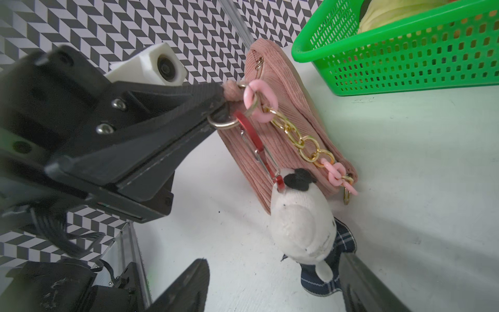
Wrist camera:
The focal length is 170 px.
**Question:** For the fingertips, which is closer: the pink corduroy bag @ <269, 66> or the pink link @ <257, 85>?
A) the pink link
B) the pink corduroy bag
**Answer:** A)

